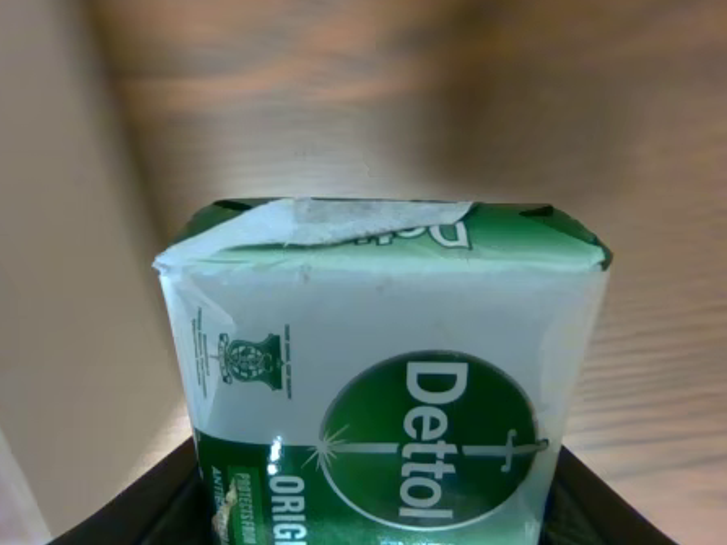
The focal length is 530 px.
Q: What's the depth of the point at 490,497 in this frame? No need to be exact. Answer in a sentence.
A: The camera's distance to the point at 490,497 comes out to 3 inches.
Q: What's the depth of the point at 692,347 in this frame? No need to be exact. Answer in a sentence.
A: The camera's distance to the point at 692,347 comes out to 7 inches.
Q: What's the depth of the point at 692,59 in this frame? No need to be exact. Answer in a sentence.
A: The camera's distance to the point at 692,59 comes out to 6 inches.
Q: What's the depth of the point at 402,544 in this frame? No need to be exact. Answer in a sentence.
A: The camera's distance to the point at 402,544 comes out to 3 inches.
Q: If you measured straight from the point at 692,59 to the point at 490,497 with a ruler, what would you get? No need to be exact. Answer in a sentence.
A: The distance from the point at 692,59 to the point at 490,497 is 6 inches.
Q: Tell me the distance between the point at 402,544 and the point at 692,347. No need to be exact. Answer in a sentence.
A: The real-world distance between the point at 402,544 and the point at 692,347 is approximately 6 inches.
